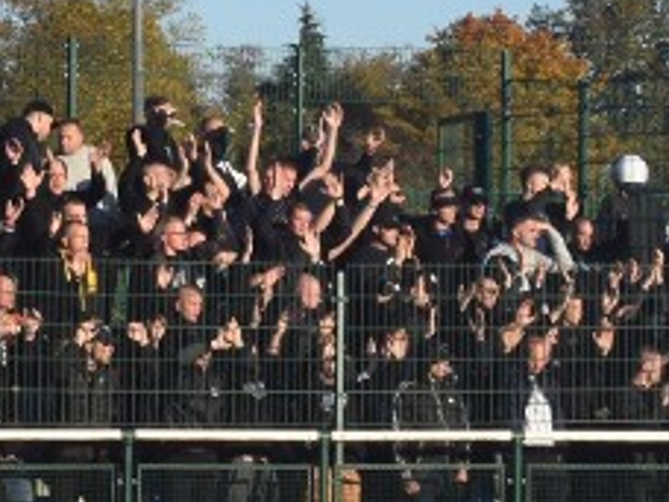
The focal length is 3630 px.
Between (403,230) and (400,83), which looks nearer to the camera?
(403,230)

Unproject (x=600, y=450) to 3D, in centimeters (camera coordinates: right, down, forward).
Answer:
(176, 132, 2406)

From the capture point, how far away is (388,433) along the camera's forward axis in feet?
76.7

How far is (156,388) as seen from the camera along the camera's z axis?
2294cm

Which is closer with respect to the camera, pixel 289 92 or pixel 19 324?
pixel 19 324

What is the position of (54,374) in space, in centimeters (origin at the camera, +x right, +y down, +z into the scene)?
(-175, 77, 2262)

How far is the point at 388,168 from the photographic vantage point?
25.6 metres

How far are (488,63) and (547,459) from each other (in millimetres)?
18307

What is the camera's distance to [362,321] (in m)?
23.3

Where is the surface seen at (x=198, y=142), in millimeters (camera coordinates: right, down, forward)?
(-937, -745, 24922)

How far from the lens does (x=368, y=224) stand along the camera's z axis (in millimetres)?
24605

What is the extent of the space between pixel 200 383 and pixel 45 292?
120 centimetres

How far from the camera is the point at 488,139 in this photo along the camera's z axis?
30257 mm

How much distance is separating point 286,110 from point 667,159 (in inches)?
124

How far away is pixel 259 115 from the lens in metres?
25.7

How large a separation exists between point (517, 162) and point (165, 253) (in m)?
9.01

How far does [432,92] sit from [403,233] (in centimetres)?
875

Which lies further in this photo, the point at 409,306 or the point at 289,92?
the point at 289,92

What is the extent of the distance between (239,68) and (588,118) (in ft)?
9.97

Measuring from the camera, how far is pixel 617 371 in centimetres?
2399

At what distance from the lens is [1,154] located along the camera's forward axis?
78.5 feet
